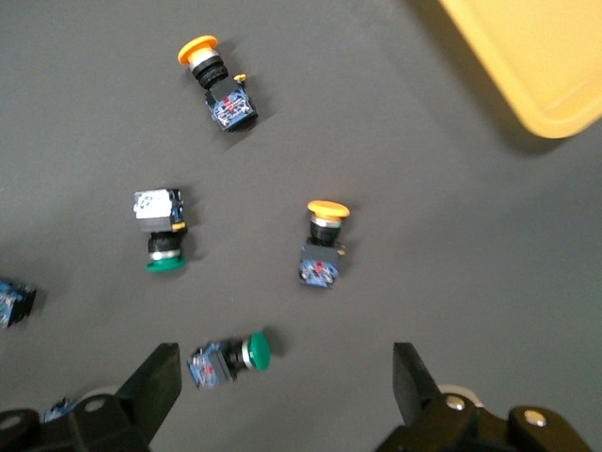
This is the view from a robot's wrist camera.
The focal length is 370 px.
Could you figure out which of the point at (168, 355) and the point at (118, 55) is farther away? Format: JSON Answer: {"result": "point at (118, 55)"}
What's the distance from my viewpoint to the point at (324, 68), in inches? Format: JSON Answer: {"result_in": 13.4}
How much distance separates the camera from the point at (312, 379), in inches? Format: JSON Answer: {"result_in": 15.8}
Please estimate how far the point at (310, 118) lies from the point at (244, 179). Answer in inches. Format: JSON Answer: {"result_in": 3.5}
Determine the distance from the point at (168, 355) to the point at (312, 379). Answer in inches. Format: JSON Answer: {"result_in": 11.6}
What distance is the point at (310, 118) from the camera at, in inches? Format: JSON Answer: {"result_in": 13.8}
How far into the scene is the point at (87, 103), counting from the camera, in inches? Format: JSON Answer: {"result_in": 13.9}
